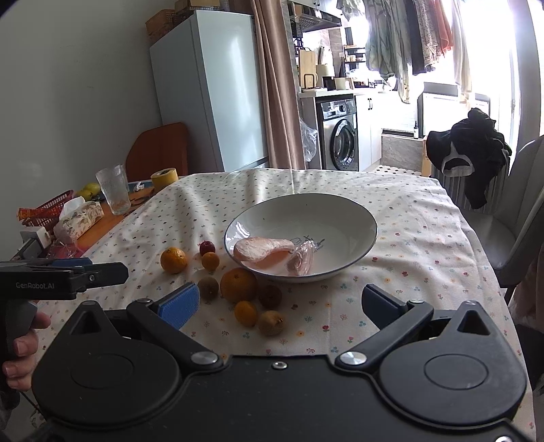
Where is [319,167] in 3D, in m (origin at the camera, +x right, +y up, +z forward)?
(0.296, 0.416, 1.805)

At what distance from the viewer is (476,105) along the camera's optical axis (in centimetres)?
147.3

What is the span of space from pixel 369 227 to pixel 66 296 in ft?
1.121

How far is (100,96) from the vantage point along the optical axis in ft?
3.336

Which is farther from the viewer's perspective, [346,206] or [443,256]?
[346,206]

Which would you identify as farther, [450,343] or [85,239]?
[85,239]

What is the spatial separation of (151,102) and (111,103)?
0.886ft

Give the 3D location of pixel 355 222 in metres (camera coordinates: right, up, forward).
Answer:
(0.110, 0.002, 0.355)

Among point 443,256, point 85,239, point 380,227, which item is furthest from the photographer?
point 85,239

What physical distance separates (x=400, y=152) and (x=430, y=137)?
1623mm

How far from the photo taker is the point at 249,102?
1.215m

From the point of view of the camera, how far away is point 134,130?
4.110ft

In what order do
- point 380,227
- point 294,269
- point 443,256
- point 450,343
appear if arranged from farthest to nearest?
point 380,227 > point 443,256 > point 294,269 > point 450,343

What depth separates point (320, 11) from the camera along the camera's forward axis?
1556 millimetres

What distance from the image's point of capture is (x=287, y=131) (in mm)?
1383

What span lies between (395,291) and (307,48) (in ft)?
6.122

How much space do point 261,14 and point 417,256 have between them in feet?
4.726

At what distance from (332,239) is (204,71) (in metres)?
1.026

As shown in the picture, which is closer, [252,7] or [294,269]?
[294,269]

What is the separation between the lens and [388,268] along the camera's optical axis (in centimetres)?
29.6

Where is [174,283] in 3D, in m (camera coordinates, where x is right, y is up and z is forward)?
(-0.144, -0.081, 0.323)

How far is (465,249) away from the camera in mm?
293

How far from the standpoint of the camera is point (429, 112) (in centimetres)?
216.2
